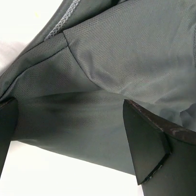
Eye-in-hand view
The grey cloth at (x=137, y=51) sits 9 centimetres from the gripper's fingertips.
